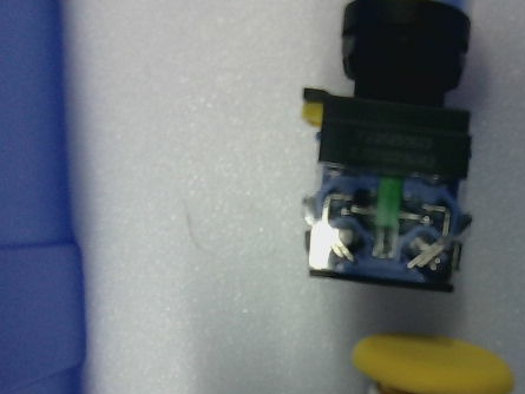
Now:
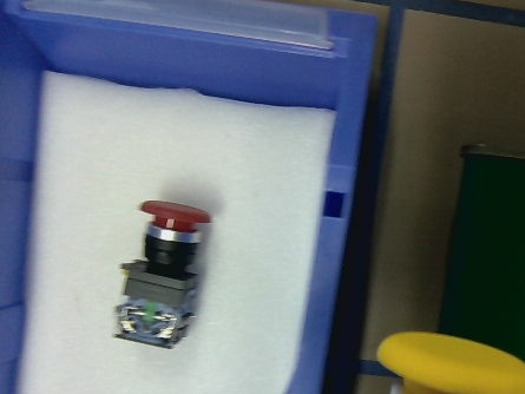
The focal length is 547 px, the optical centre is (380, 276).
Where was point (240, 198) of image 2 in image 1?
out of view
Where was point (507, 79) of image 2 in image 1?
out of view
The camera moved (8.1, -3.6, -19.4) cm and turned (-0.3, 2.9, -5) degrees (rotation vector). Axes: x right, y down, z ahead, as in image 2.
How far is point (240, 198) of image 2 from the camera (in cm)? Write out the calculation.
In image 1: out of view, so can't triangulate
Estimated depth: about 33.9 cm
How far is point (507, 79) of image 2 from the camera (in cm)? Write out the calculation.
In image 1: out of view, so can't triangulate
Estimated depth: about 35.9 cm
